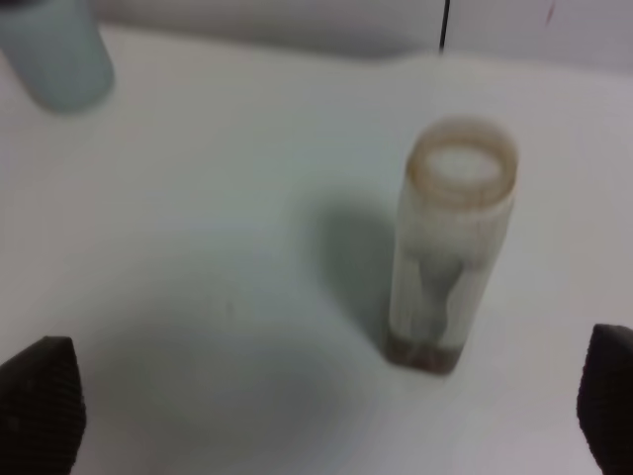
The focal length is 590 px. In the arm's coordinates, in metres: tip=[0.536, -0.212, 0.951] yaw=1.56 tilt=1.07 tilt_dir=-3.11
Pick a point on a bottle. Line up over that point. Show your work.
Bottle: at (460, 261)
Spot straight below the gripper: below the picture
Offset right in the picture ≈ 0.044 m
Offset up in the picture ≈ 0.080 m
Picture right, in the arm's axes = (cos(yaw), sin(yaw)) = (cos(1.56), sin(1.56)) = (0.011, 1.000)
Picture up, in the arm's axes = (-sin(yaw), cos(yaw)) = (-1.000, 0.011)
Move = offset right * picture right + offset up * picture up = 0.044 * (0.011, 1.000) + 0.080 * (-1.000, 0.011) = (-0.080, 0.045) m
New position = tip + move = (0.536, -0.212) + (-0.080, 0.045) = (0.456, -0.167) m
Length of the move = sqrt((-0.080)^2 + 0.045^2) = 0.092 m
Lined up to begin with (within 0.02 m)? 0.092 >= 0.02, so no
